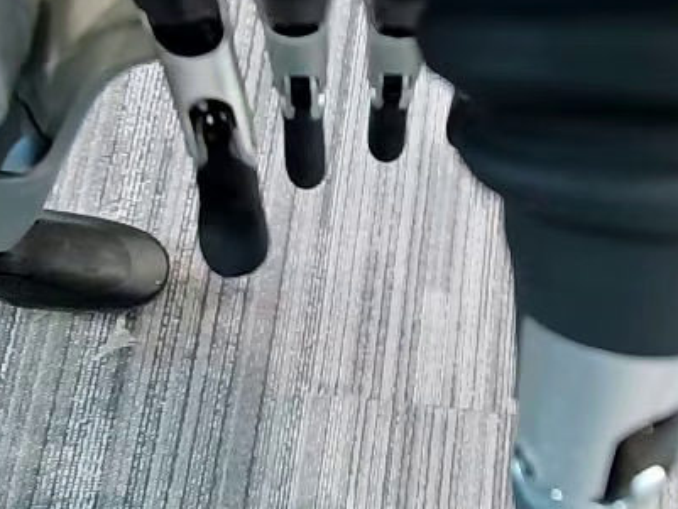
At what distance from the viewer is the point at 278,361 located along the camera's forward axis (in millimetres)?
417

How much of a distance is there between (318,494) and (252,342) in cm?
13.3

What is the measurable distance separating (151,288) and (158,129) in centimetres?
13.0

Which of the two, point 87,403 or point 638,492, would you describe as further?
point 87,403

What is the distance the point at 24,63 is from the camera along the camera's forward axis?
0.111m

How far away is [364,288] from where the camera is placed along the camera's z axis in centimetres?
45.3

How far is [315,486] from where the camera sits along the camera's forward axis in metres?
0.407

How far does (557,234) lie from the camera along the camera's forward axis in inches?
2.06

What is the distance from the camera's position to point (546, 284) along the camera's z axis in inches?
2.18

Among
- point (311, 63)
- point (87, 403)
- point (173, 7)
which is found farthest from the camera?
point (87, 403)

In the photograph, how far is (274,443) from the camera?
1.326 ft

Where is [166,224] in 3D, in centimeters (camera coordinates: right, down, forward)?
(-13.4, -2.4, 40.9)

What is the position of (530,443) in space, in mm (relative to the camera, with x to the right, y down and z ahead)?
(26, 26, 68)

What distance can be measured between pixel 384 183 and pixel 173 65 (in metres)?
0.385

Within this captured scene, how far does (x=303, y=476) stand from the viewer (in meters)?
0.406

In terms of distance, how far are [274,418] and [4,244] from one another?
249 millimetres

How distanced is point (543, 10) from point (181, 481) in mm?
407

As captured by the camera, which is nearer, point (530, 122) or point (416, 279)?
point (530, 122)

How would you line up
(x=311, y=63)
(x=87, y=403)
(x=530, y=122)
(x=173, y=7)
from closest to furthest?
(x=530, y=122)
(x=173, y=7)
(x=311, y=63)
(x=87, y=403)

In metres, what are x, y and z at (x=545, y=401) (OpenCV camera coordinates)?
(0.026, 0.019, 0.063)

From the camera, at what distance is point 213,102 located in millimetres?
108

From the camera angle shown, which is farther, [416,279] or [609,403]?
[416,279]

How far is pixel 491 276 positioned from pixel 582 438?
0.451 metres
